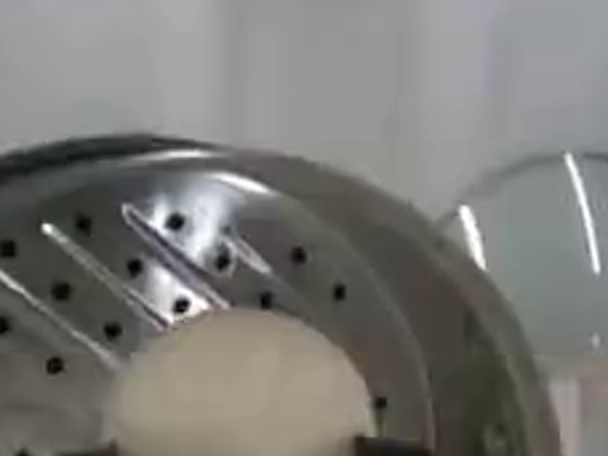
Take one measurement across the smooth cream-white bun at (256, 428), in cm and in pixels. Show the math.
Physical size ≈ 6.5 cm
Edge pixels: (105, 428), (377, 428)
Size in pixels = 377 - 105 = 272 px
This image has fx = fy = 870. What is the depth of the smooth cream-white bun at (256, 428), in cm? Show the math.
Depth = focal length × physical size / size in pixels = 870 × 6.5 / 272 = 20.8 cm
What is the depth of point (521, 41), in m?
0.551
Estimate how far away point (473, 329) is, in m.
0.312
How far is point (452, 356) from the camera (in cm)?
34.9
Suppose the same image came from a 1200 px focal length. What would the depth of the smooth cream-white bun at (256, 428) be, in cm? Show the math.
Depth = focal length × physical size / size in pixels = 1200 × 6.5 / 272 = 28.7 cm
